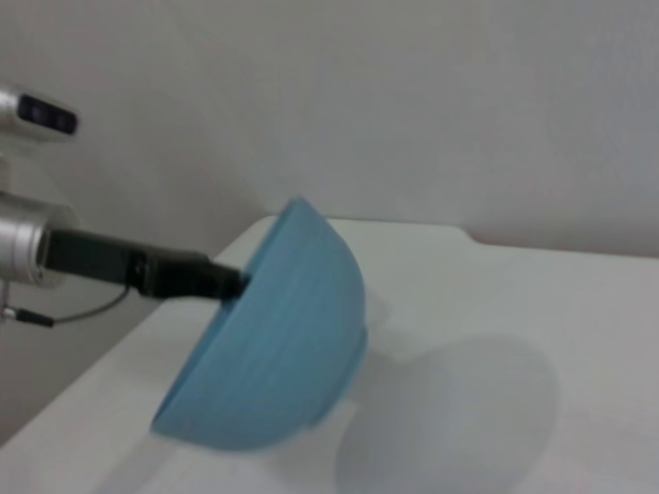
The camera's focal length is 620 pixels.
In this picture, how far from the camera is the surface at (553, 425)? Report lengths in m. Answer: Depth: 0.392 m.
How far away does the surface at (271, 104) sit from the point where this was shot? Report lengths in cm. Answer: About 71.3 cm.
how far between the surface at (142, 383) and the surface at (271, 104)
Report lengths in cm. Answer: 35.0 cm
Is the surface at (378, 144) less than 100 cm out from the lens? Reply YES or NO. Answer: YES
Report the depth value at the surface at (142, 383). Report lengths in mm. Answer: Approximately 714 mm.
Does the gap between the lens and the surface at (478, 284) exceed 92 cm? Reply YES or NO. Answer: NO
